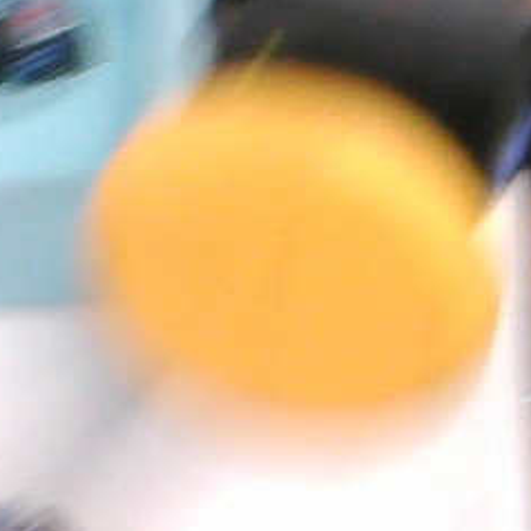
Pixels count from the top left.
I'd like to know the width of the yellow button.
Around 3.5 centimetres across.
